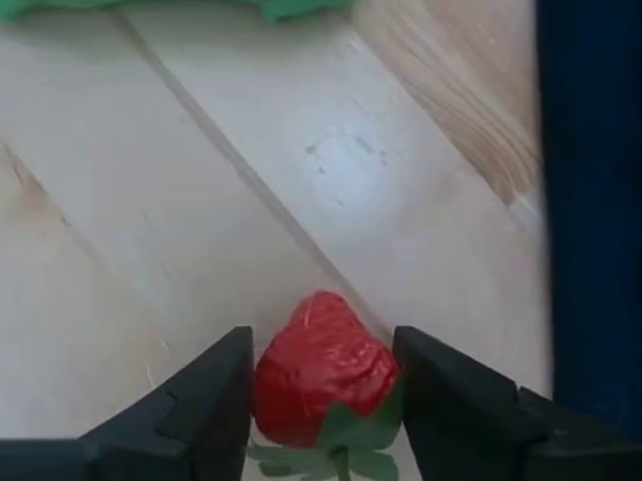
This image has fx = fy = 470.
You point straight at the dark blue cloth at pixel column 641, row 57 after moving 0.08 m to the right and 0.06 m up.
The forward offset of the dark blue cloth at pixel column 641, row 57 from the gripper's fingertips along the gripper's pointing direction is 0.03 m.
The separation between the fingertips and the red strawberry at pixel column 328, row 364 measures 0.02 m.
